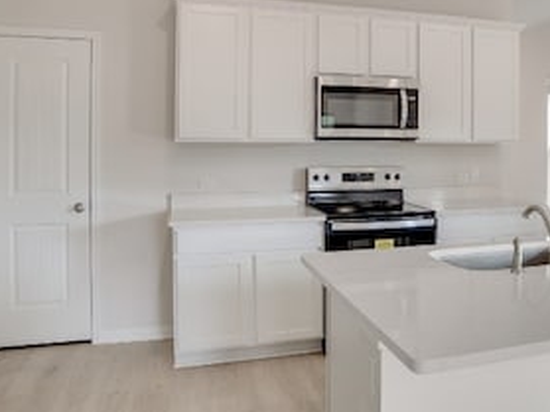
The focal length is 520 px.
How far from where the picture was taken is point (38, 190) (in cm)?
366

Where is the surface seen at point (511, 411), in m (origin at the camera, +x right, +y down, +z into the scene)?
(0.68, 0.58, 1.42)

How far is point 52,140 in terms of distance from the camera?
3640mm

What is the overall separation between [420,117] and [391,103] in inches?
11.1

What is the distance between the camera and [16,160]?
3.63 meters

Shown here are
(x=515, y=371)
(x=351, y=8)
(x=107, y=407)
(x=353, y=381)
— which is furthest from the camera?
(x=351, y=8)

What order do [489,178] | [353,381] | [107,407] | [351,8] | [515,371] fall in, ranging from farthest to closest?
1. [489,178]
2. [351,8]
3. [107,407]
4. [353,381]
5. [515,371]

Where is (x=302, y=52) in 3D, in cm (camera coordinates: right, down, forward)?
(21, -104, 343)

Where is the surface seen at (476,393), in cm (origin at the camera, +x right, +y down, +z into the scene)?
(56, 51, 140)

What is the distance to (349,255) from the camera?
1.98 metres

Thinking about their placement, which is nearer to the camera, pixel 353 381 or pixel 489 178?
pixel 353 381

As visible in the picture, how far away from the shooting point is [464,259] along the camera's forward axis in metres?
2.00

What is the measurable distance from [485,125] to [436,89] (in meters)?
0.49

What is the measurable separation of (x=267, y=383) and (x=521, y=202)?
2233mm

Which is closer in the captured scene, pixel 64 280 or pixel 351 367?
pixel 351 367

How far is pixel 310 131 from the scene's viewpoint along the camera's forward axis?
3514 mm

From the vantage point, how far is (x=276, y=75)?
11.2 ft

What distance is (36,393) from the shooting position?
3112 mm

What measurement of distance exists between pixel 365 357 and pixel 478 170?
9.64 feet

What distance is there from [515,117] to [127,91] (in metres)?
2.83

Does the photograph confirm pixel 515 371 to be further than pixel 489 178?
No

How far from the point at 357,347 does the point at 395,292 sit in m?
0.29

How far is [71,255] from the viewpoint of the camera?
372 centimetres
